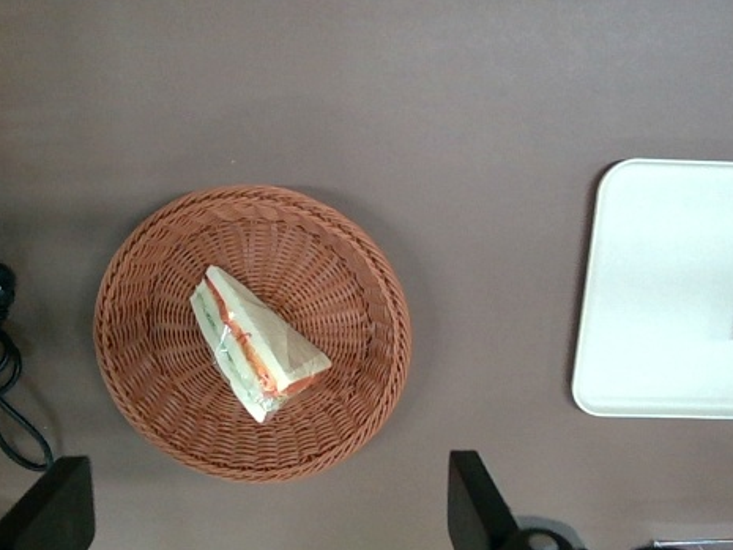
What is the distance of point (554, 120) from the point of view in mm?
564

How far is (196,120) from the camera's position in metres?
0.557

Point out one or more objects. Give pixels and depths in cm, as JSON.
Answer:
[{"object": "cream tray", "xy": [662, 298], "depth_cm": 61.3}, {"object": "round reddish-brown wicker basket", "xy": [158, 363], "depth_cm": 61.1}, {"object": "sandwich", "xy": [257, 363], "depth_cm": 51.3}]

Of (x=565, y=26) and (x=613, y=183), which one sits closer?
(x=565, y=26)

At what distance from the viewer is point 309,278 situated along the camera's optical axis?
0.591 metres

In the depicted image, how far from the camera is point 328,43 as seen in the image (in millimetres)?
541

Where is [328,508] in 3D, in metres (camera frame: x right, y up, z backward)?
(-0.042, -0.256, -0.675)

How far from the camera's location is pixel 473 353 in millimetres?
628

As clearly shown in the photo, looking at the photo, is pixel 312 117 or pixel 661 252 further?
pixel 661 252

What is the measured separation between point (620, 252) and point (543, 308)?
0.091 metres

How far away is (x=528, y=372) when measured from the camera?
634 mm

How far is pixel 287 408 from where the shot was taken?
629 millimetres

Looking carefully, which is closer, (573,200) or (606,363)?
(573,200)

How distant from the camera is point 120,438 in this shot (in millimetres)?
647

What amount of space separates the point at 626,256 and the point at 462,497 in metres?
0.526

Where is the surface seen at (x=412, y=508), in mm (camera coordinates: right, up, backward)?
(50, -256, -677)

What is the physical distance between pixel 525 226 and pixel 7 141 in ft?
1.632

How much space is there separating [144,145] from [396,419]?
37.2cm
